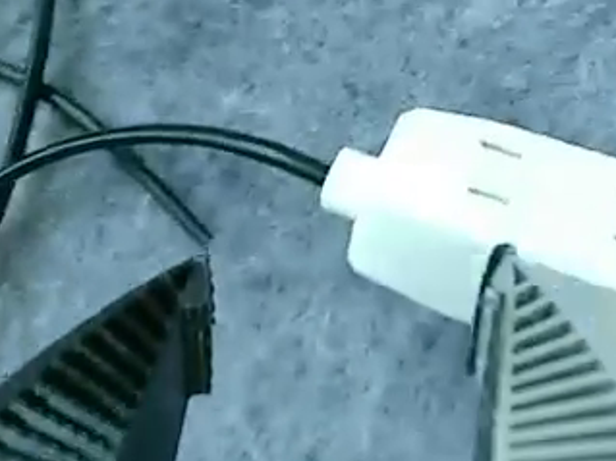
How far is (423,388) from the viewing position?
0.167m

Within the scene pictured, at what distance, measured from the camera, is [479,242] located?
0.142m

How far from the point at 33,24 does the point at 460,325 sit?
99mm

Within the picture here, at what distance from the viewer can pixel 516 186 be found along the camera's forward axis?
0.475 ft

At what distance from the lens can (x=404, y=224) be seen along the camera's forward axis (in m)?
0.147

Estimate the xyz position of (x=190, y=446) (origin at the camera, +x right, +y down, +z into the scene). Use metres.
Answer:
(-0.023, 0.043, 0.176)

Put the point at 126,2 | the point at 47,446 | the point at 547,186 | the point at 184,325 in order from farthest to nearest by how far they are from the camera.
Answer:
the point at 126,2 > the point at 547,186 > the point at 184,325 > the point at 47,446

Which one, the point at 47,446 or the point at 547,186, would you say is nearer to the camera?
the point at 47,446

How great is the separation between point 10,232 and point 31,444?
0.306 feet

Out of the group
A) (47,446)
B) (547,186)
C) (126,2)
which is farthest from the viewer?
(126,2)

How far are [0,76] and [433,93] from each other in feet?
0.279

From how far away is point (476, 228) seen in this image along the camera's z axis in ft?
0.466

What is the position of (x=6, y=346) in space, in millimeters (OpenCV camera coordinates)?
(-62, 24, 179)

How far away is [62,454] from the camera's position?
0.090 meters

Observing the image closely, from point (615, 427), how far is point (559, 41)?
0.079 metres

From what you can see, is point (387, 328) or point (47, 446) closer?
point (47, 446)

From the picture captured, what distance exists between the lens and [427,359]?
16.6 centimetres

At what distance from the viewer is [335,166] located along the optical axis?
15.2cm

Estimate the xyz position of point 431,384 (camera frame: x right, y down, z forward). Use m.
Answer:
(0.023, 0.028, 0.167)

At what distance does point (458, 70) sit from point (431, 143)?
0.058 feet

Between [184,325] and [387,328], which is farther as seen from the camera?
[387,328]

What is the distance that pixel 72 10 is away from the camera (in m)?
0.168

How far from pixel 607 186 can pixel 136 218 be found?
87mm
